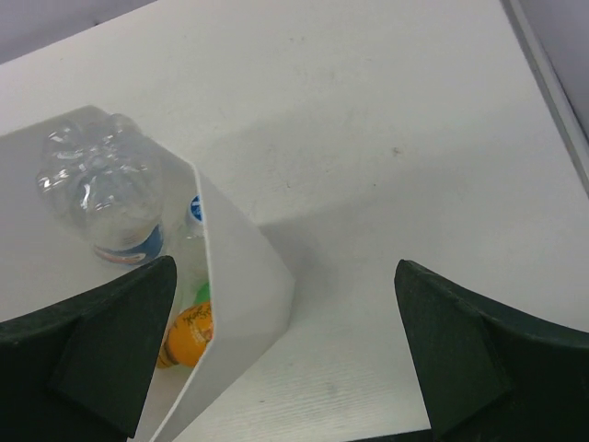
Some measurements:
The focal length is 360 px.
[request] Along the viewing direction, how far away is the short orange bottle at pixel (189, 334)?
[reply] Roughly 13.4 in
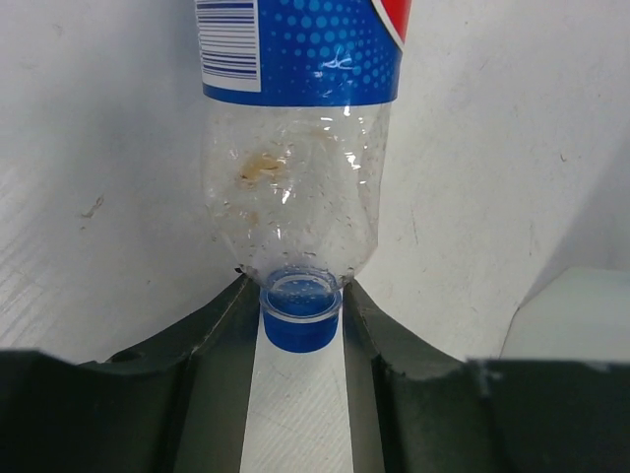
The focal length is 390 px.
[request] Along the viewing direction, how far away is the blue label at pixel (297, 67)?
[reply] Roughly 3.8 in
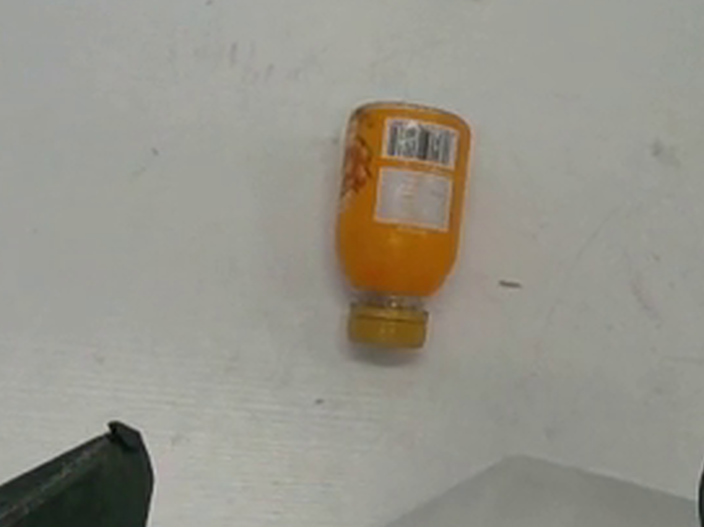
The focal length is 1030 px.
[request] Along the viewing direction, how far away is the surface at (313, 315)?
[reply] Roughly 21.2 in
